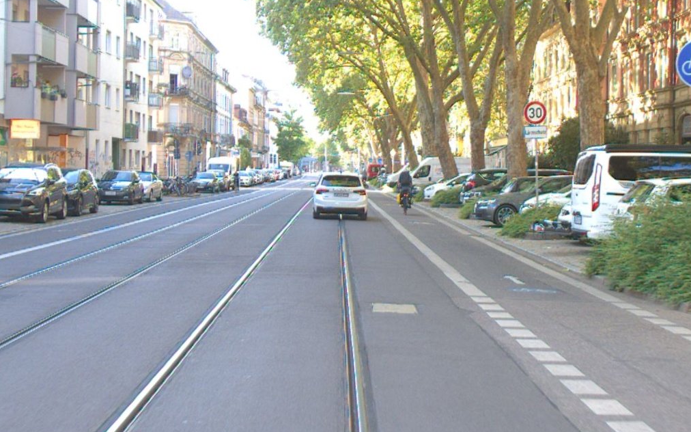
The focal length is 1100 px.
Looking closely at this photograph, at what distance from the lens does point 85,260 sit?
18.1m

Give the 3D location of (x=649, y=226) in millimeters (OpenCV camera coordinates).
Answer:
(4263, 141, 15456)

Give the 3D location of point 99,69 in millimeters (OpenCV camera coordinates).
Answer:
(-13950, -7942, 62441)

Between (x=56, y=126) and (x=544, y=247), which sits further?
(x=56, y=126)

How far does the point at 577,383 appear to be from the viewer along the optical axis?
8200 mm

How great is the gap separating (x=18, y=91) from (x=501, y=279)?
38.1m

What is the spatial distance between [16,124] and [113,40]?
23.0 m

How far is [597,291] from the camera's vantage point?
49.0 feet

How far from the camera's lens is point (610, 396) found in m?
7.76

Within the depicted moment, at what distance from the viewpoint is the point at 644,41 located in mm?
59300

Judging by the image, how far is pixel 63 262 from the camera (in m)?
17.8

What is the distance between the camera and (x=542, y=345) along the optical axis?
1006 cm

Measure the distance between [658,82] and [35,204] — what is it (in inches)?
1422

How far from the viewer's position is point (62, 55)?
53.9 m

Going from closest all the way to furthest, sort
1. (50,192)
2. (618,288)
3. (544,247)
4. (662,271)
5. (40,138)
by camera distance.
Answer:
1. (662,271)
2. (618,288)
3. (544,247)
4. (50,192)
5. (40,138)

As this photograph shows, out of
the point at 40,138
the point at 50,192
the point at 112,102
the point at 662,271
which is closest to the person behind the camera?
the point at 662,271

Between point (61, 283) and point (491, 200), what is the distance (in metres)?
19.6

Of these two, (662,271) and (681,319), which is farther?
(662,271)

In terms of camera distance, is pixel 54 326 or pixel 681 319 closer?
pixel 54 326

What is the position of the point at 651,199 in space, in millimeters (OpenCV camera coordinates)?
(4587, -233, 16453)

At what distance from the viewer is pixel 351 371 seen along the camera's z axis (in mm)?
8592

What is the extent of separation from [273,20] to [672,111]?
25.6 metres

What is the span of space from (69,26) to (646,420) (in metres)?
53.9
